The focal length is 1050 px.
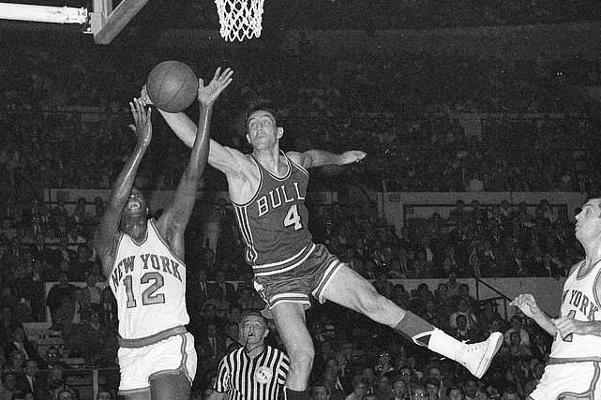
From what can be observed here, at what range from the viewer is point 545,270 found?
1904cm

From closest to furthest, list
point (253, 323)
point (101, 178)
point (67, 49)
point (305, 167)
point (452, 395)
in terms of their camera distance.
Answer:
1. point (305, 167)
2. point (253, 323)
3. point (452, 395)
4. point (101, 178)
5. point (67, 49)

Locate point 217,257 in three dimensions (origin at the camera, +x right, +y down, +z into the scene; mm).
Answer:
(-1414, 968, 17717)

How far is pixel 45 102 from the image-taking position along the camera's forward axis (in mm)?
20937

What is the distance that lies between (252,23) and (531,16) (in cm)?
1838

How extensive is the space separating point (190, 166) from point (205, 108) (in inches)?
13.7

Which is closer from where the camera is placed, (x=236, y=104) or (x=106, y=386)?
(x=106, y=386)

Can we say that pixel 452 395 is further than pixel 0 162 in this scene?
No

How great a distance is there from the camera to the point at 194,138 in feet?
21.1

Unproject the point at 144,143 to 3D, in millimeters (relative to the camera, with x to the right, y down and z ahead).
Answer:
(-921, -332, 6212)

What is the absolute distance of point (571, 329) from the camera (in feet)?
17.3

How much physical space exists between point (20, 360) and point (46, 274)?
301 cm

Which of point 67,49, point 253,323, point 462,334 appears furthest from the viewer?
point 67,49

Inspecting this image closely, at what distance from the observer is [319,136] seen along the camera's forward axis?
21.7 meters

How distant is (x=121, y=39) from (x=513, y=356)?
11.5m

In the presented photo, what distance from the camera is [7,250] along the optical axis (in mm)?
16348

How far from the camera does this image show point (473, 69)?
990 inches

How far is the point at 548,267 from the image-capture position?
19.1 meters

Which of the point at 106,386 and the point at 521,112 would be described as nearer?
the point at 106,386

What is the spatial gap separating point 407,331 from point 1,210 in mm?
12350

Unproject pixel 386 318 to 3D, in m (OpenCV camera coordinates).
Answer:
(0.54, 0.75, 6.61)

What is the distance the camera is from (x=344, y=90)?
77.2ft

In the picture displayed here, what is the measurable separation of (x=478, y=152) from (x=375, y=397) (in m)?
10.2
